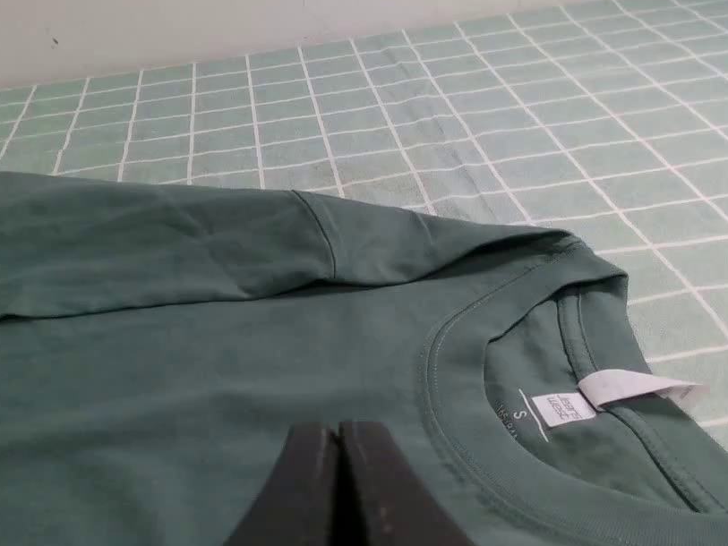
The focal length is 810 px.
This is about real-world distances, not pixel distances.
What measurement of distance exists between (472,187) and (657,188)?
10.5 centimetres

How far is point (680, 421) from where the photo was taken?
323mm

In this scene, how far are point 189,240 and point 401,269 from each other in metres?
0.126

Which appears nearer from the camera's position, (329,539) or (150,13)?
(329,539)

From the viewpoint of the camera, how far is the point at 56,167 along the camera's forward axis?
0.572 metres

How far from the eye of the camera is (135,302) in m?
0.423

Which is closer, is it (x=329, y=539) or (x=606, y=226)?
(x=329, y=539)

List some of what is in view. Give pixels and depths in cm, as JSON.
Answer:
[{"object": "ribbed collar", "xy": [528, 481], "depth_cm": 30.6}]

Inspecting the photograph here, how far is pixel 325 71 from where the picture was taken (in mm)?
696

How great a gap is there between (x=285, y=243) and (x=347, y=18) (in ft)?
1.268

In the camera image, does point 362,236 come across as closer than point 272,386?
No

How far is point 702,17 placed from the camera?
0.724 m

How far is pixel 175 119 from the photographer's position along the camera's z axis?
24.85 inches

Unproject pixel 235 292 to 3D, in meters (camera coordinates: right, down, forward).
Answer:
(-0.068, 0.010, 0.425)

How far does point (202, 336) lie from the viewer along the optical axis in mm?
397

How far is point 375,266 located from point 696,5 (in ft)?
1.621

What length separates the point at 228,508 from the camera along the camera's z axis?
0.306 metres

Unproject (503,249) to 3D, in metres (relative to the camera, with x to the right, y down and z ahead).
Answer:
(0.073, -0.012, 0.432)
